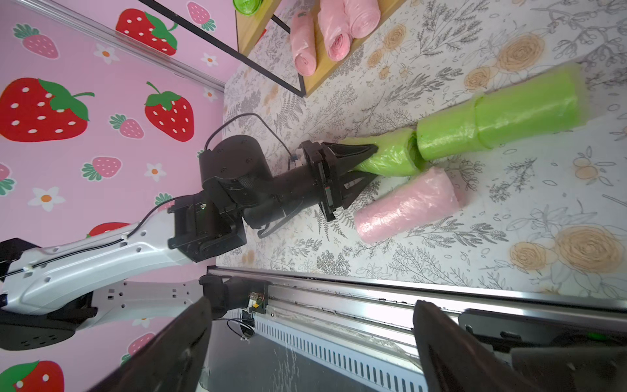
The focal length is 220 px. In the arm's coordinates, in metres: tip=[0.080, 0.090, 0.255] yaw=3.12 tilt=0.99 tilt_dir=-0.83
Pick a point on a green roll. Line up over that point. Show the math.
Green roll: pixel (391, 154)
Going straight down, the gripper lands at: (461, 266)
Offset right in the picture ≈ -0.054 m
Offset up in the picture ≈ 0.134 m
Picture right, in the arm's axes = (cos(yaw), sin(yaw)) = (cos(3.12), sin(3.12)) = (-1.000, 0.022)
Picture up, in the arm's axes = (-sin(yaw), cos(yaw)) = (-0.022, -1.000)
Move = offset right * picture right + offset up * picture up = -0.054 * (-1.000, 0.022) + 0.134 * (-0.022, -1.000) = (0.051, -0.135) m
Goal = tip + move = (0.080, 0.090) + (0.051, -0.135) = (0.131, -0.045) m
Length of the move = sqrt(0.051^2 + (-0.135)^2) = 0.144 m
Lined up before moving (within 0.02 m)? 0.144 >= 0.02, so no
